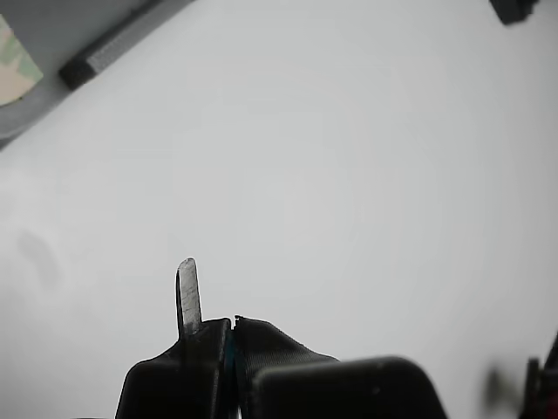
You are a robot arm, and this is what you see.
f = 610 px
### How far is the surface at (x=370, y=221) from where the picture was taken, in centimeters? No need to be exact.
31 centimeters

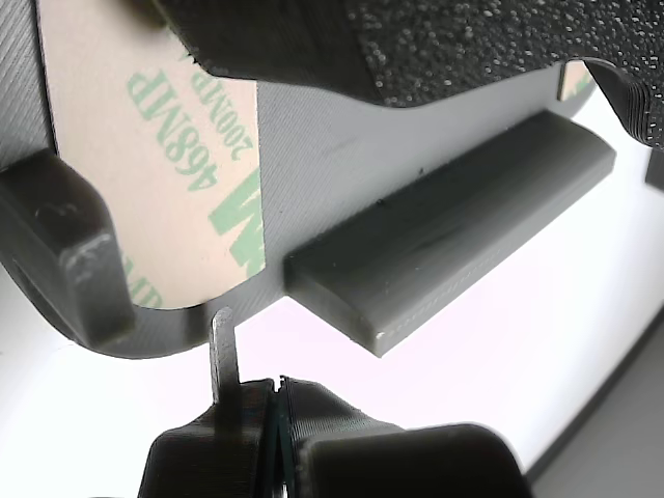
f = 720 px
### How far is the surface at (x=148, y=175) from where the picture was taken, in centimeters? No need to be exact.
9 centimeters

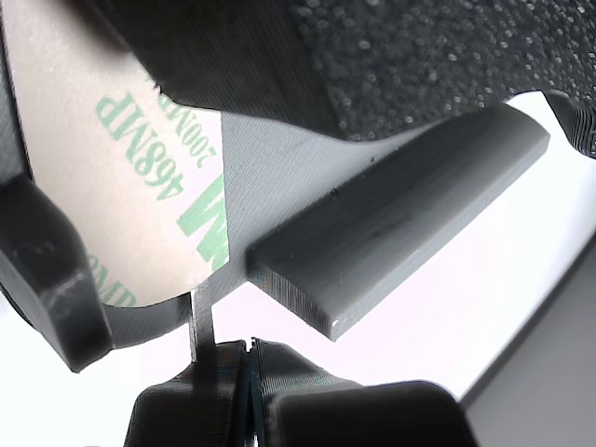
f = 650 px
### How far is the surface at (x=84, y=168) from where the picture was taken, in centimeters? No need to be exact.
8 centimeters

